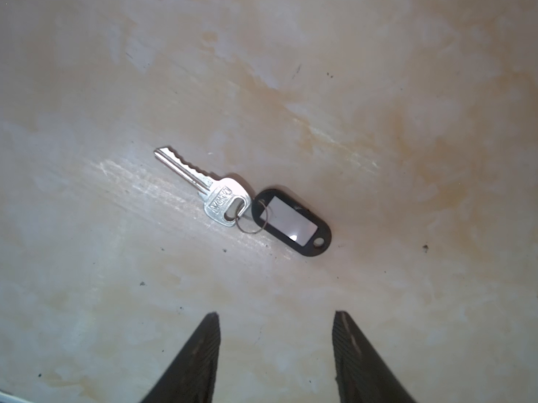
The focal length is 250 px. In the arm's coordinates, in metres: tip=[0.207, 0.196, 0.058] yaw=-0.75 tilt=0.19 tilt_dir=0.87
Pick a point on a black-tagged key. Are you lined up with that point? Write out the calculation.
Black-tagged key: pixel (295, 225)
Going straight down, the gripper lands at: (274, 255)
Offset right in the picture ≈ 0.011 m
Offset up in the picture ≈ 0.019 m
Picture right, in the arm's axes = (cos(yaw), sin(yaw)) = (cos(-0.75), sin(-0.75)) = (0.732, -0.682)
Picture up, in the arm's axes = (-sin(yaw), cos(yaw)) = (0.682, 0.732)
Move = offset right × picture right + offset up × picture up = 0.011 × (0.732, -0.682) + 0.019 × (0.682, 0.732) = (0.021, 0.006) m
New position = tip + move = (0.207, 0.196) + (0.021, 0.006) = (0.228, 0.202) m
Distance to move = √(0.021² + 0.006²) = 0.022 m
Lined up (within 0.02 m)? 0.022 ≥ 0.02, so no
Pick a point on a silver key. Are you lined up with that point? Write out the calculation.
Silver key: pixel (219, 192)
Going straight down, the gripper lands at: (274, 255)
Offset right in the picture ≈ -0.028 m
Offset up in the picture ≈ 0.036 m
Picture right, in the arm's axes = (cos(yaw), sin(yaw)) = (cos(-0.75), sin(-0.75)) = (0.732, -0.682)
Picture up, in the arm's axes = (-sin(yaw), cos(yaw)) = (0.682, 0.732)
Move = offset right × picture right + offset up × picture up = -0.028 × (0.732, -0.682) + 0.036 × (0.682, 0.732) = (0.004, 0.045) m
New position = tip + move = (0.207, 0.196) + (0.004, 0.045) = (0.211, 0.241) m
Distance to move = √(0.004² + 0.045²) = 0.045 m
Lined up (within 0.02 m)? 0.045 ≥ 0.02, so no
